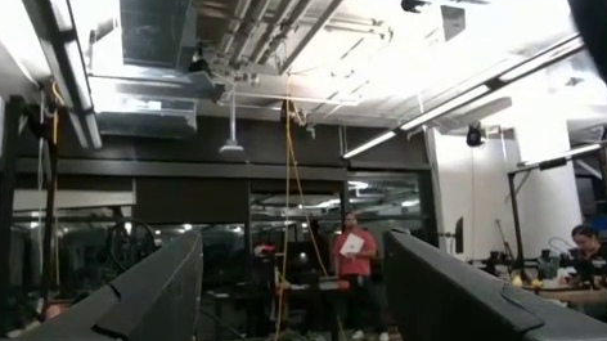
* **extra depth of the spot at pixel (400, 201) over the spot at pixel (563, 203):** 0.75 metres.
* **the spot at pixel (408, 153) depth value:** 5.21 metres.
* **the spot at pixel (418, 299) to the spot at pixel (481, 229) dist:** 4.76 metres.
* **closer one (the spot at pixel (472, 328), the spot at pixel (547, 103)):** The spot at pixel (472, 328).
* **distance from camera to the spot at pixel (481, 229):** 4.45 metres.
* **sensor-to-spot at pixel (418, 299) distance:** 0.09 metres.
* **3D distance between the spot at pixel (472, 328) and the spot at pixel (547, 103):** 5.05 metres.
